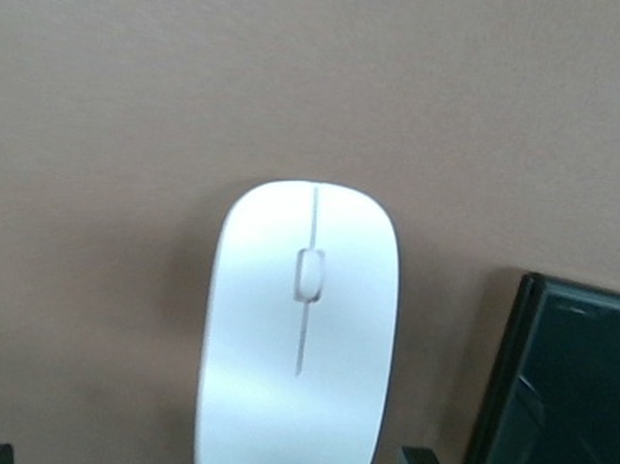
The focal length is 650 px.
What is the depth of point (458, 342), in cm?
22.7
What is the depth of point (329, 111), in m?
0.21
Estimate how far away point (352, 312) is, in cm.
20.6
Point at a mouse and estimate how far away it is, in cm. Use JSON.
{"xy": [304, 283], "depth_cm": 20.5}
